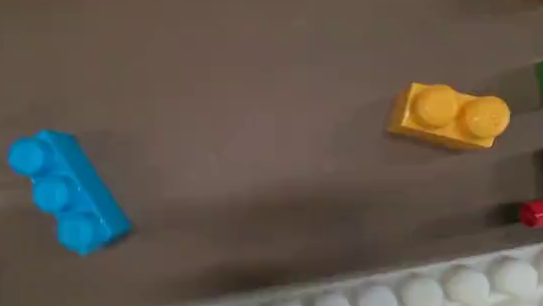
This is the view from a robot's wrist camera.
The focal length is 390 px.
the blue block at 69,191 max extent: 9.5 centimeters.
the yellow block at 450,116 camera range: 24.2 centimeters.
